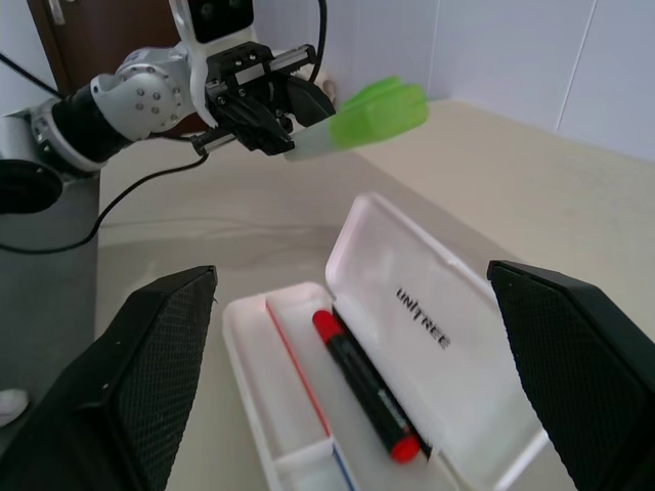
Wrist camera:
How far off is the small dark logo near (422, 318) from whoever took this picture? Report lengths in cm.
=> Approximately 24.8 cm.
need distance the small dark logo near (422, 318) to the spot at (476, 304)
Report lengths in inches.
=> Approximately 1.6 in.
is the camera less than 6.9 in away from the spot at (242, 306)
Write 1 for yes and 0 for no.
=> 0
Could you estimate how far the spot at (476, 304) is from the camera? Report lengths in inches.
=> Approximately 8.4 in.
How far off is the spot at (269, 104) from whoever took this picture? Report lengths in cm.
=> Approximately 27.5 cm.
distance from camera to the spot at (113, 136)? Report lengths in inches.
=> Approximately 13.1 in.
